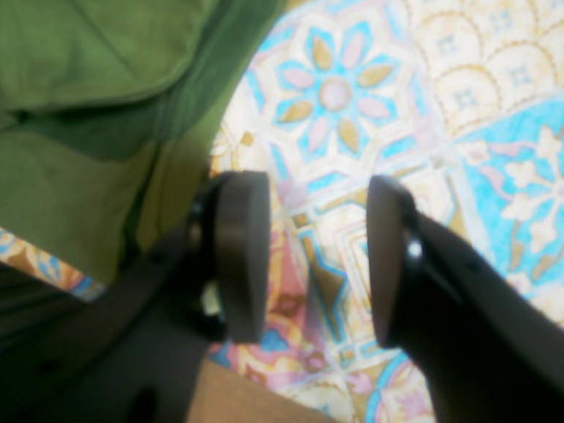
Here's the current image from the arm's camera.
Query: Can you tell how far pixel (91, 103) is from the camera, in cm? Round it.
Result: 21
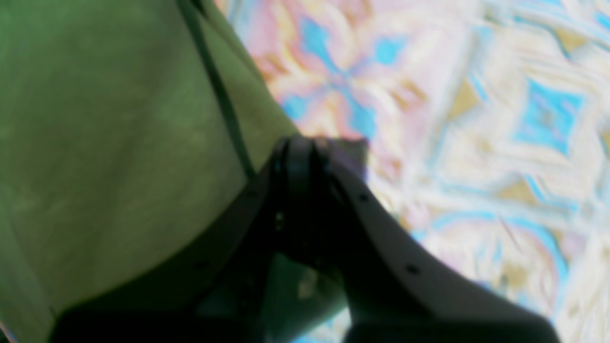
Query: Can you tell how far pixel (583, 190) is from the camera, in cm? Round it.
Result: 11
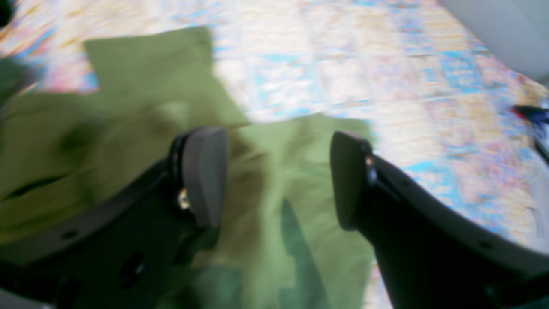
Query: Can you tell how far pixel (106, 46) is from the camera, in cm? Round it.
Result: 22
